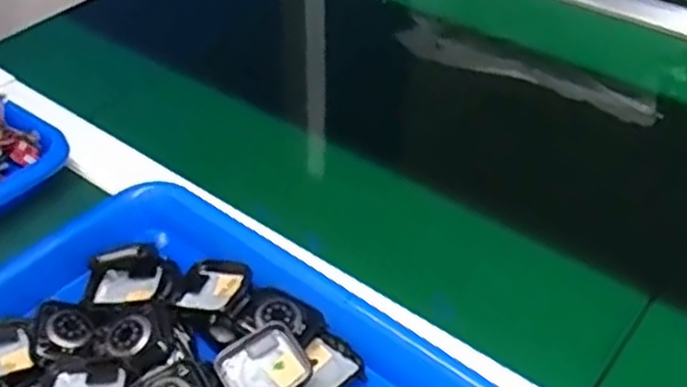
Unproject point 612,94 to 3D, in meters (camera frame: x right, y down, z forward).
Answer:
(0.263, -0.097, 0.764)

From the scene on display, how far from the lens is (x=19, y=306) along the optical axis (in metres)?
0.428

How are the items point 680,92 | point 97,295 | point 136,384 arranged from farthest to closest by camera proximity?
point 680,92
point 97,295
point 136,384

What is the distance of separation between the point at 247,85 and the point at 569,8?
385mm

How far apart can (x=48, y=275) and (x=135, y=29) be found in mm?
414

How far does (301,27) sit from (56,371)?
2.087ft

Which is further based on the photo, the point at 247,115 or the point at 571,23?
the point at 247,115

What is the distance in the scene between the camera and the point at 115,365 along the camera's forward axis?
0.381 m

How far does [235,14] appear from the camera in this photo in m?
0.876

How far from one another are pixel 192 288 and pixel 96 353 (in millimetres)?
65

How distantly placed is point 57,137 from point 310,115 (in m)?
0.522

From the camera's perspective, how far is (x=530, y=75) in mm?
802

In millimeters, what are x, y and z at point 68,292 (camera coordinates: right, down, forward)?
(-162, 58, 445)

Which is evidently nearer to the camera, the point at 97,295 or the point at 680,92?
the point at 97,295

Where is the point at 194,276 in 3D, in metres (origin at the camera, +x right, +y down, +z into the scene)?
(-0.085, 0.047, 0.436)

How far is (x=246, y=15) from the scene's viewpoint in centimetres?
88.6

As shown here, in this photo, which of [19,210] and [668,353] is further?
[668,353]

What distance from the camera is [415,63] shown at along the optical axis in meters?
1.689

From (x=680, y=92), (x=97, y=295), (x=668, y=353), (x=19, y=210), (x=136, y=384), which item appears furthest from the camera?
(x=680, y=92)

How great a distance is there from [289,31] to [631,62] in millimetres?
395

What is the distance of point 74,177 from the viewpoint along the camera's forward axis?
0.513 meters

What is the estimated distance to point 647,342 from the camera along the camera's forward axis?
683mm

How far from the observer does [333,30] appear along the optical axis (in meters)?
0.984
